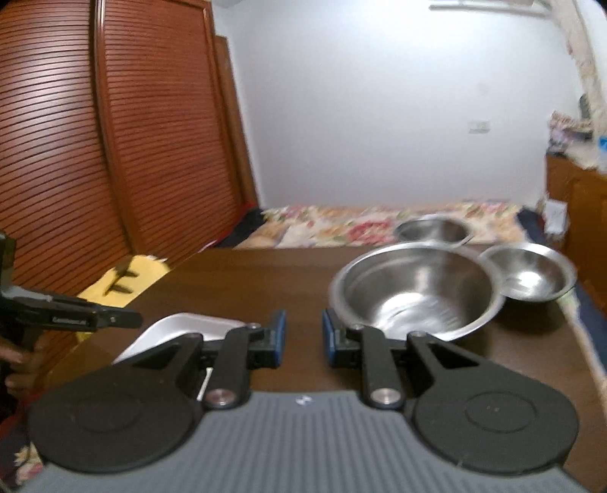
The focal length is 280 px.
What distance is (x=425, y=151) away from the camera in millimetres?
1891

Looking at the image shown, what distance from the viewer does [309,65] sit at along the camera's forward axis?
1914mm

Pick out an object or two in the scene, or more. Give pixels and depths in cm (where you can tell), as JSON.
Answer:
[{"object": "plates", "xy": [181, 325]}, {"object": "large steel bowl", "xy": [418, 291], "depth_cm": 31.9}]

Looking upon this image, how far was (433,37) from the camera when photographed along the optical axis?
1471mm

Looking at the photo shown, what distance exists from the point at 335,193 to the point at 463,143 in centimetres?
114.0

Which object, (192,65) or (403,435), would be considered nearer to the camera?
(403,435)

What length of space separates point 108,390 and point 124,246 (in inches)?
41.82

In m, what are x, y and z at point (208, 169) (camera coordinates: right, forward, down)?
(-0.475, 1.291, -0.390)

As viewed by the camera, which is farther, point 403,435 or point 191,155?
point 191,155

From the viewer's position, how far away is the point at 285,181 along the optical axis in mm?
2434

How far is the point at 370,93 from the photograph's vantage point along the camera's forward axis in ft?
6.087

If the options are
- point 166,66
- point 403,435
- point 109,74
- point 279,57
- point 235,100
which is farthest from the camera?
point 235,100

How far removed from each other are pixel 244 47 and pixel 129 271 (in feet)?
7.375

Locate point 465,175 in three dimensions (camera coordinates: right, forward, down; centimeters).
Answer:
(122.6, 184.0, -55.7)

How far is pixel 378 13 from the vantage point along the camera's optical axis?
4.999 feet

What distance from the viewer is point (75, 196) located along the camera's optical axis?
2.277 feet

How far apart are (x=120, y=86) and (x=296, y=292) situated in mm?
1036

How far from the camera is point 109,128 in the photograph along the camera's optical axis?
0.753 metres
